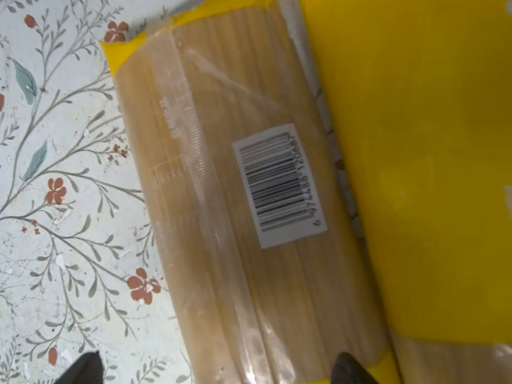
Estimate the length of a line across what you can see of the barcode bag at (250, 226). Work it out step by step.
Actual size ≈ 7.5 cm
Edges: (158, 252), (342, 201)
Size in pixels = sqrt((342 - 158)^2 + (252 - 201)^2) = 191 px
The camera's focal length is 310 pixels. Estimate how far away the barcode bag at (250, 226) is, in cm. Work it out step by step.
Depth = focal length * actual size / size in pixels = 310 * 7.5 / 191 = 12.2 cm
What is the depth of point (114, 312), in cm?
17.0
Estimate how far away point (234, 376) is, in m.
0.116
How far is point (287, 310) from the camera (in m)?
0.111
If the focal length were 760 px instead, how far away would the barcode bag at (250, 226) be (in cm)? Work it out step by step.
Depth = focal length * actual size / size in pixels = 760 * 7.5 / 191 = 29.8 cm
